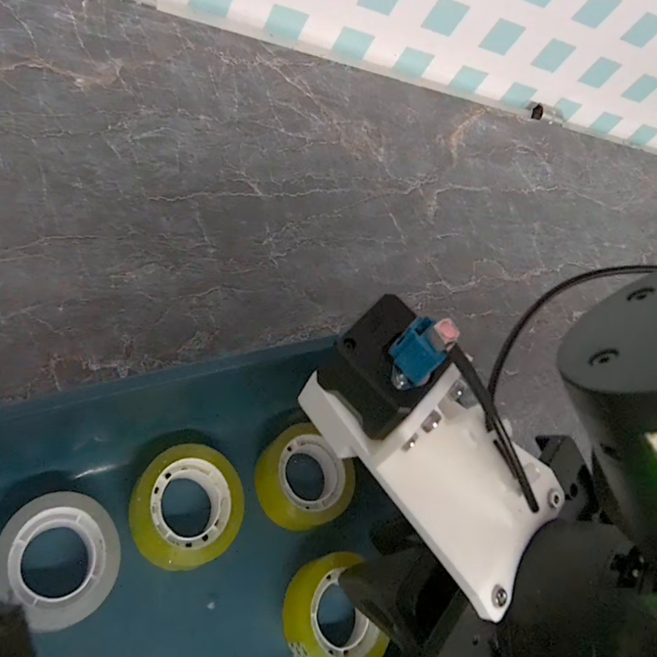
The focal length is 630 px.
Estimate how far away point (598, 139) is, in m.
0.605
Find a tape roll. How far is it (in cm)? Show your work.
Pixel: (176, 552)
Opposite edges: (130, 506), (244, 506)
Span in pixels = 244 - 130 = 114 px
Real span ≈ 4.9 cm
Distance from the camera = focal length · real span / span in pixels = 630 · 4.9 / 114 = 27.1 cm
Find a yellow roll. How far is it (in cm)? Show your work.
Pixel: (301, 514)
Opposite edges: (265, 450), (340, 514)
Span in pixels = √((340 - 265)² + (514 - 450)²) = 99 px
Real span ≈ 4.7 cm
Distance from the camera = focal length · real span / span in pixels = 630 · 4.7 / 99 = 29.9 cm
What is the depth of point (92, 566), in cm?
24.9
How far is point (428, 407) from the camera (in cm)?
19.3
